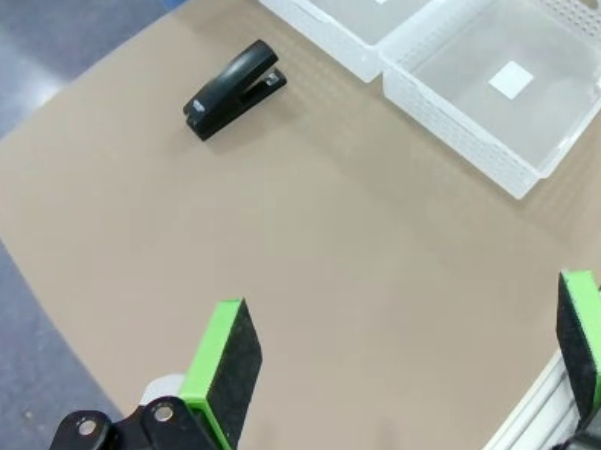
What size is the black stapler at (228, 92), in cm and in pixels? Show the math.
Real size ~ 11.8 cm
Edge pixels: (186, 122), (277, 58)
Size in pixels = sqrt((277 - 186)**2 + (122 - 58)**2) = 111 px
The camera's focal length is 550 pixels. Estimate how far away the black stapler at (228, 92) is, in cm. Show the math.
Depth = focal length * real size / size in pixels = 550 * 11.8 / 111 = 58.5 cm
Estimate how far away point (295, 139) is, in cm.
58.7
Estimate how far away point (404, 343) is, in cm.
48.2
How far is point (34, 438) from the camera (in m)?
1.125
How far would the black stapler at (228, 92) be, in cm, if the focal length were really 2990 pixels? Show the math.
Depth = focal length * real size / size in pixels = 2990 * 11.8 / 111 = 317.9 cm
